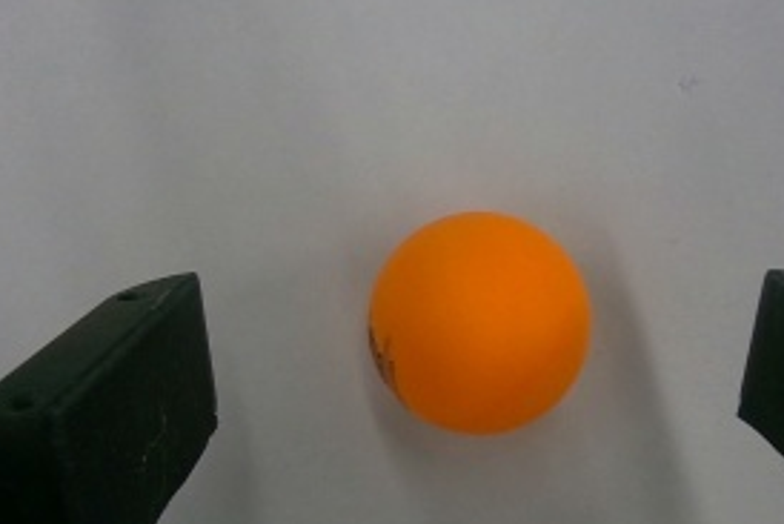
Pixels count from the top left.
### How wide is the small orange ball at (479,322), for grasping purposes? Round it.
4 cm.

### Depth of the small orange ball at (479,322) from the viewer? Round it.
10 cm.

